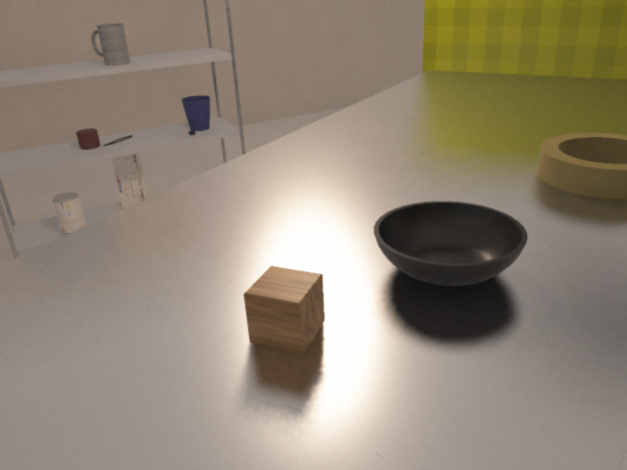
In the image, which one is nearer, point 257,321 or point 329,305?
point 257,321

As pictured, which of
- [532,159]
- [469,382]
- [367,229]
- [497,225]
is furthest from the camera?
[532,159]

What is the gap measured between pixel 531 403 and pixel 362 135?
437 mm

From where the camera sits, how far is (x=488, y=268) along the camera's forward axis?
0.302 metres

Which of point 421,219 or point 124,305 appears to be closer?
point 124,305

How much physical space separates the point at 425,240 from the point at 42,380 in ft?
0.796

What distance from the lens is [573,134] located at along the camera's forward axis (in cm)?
51.4

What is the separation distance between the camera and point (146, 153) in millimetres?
3234

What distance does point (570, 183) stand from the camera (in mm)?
449

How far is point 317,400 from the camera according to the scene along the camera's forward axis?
0.249 metres

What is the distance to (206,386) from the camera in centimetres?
26.2

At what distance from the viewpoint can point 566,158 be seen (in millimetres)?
456

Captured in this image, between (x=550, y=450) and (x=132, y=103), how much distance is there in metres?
3.443

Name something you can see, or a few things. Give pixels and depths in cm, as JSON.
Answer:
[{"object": "block", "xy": [285, 308], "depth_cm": 27.0}]

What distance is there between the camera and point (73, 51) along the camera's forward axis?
3081mm

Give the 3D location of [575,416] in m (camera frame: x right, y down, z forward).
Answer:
(0.111, 0.077, 0.233)

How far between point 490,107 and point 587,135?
0.748 ft

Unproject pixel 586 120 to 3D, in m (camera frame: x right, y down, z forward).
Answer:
(0.318, -0.133, 0.641)
